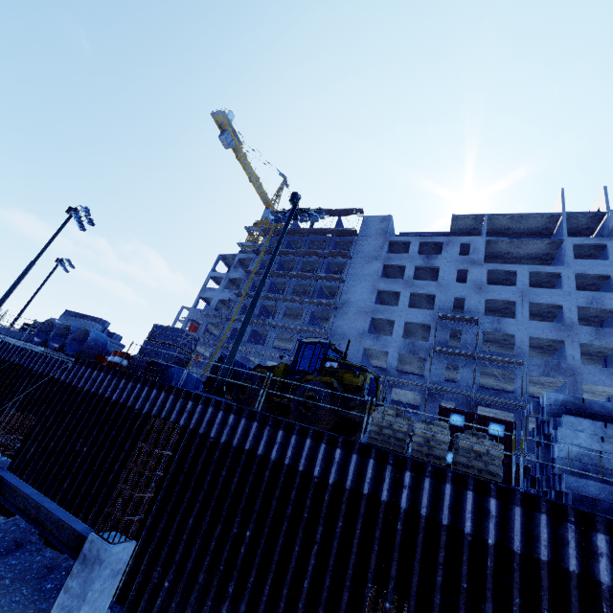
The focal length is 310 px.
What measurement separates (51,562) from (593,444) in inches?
652

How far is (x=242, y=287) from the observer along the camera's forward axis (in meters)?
47.3

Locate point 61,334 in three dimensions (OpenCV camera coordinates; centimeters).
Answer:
(-1457, 168, 1825)

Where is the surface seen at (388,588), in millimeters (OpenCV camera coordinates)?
(1956, 6737, 7320)

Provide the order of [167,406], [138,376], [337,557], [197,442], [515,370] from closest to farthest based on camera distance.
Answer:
[337,557], [197,442], [167,406], [138,376], [515,370]

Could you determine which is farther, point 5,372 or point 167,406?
point 5,372

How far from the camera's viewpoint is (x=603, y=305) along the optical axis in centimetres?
2995

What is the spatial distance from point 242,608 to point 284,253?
42.0 meters

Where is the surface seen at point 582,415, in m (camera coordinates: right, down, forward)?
(7.89, 3.10, 8.75)

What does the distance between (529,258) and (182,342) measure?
137ft

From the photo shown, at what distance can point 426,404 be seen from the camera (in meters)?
30.8

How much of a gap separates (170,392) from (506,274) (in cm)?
3834

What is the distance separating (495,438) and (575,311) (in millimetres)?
18702

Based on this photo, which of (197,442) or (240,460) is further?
(197,442)

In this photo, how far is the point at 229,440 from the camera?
34.8 ft

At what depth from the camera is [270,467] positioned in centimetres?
958

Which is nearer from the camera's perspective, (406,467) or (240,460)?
(406,467)

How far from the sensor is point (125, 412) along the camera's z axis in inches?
495

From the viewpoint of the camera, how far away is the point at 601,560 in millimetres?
6445

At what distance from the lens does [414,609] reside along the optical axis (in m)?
7.01

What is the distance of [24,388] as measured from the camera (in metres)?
15.5

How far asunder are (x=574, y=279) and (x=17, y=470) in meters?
45.6

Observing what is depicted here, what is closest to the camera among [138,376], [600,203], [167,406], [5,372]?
[167,406]
